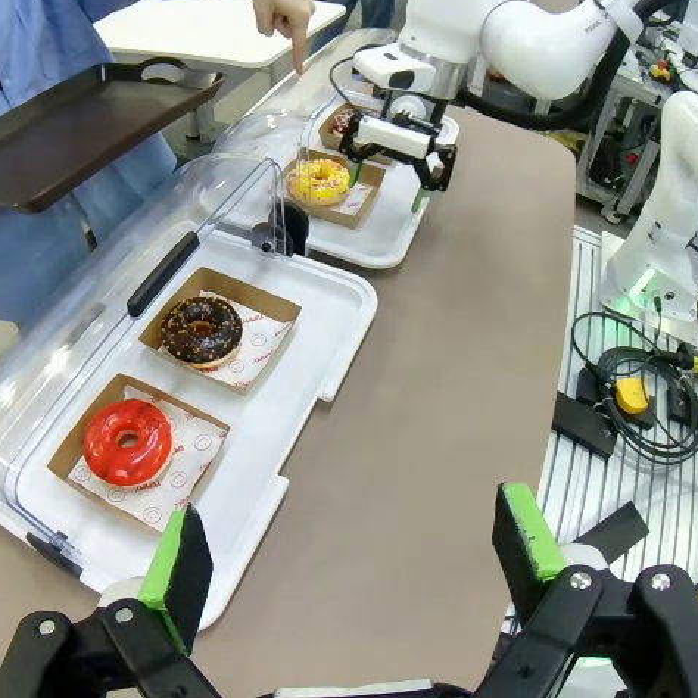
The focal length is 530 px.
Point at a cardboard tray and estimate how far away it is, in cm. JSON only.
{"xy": [206, 279], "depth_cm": 63.8}
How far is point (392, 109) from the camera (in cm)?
54.3
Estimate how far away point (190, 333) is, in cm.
58.1
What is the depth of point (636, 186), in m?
2.13
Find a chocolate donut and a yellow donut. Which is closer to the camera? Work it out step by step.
Chocolate donut: pixel (203, 329), depth ≈ 58.9 cm
Yellow donut: pixel (318, 181), depth ≈ 75.4 cm
Compare the depths: 58.9 < 75.4
Answer: chocolate donut
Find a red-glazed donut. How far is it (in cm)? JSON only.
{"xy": [128, 439], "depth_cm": 50.9}
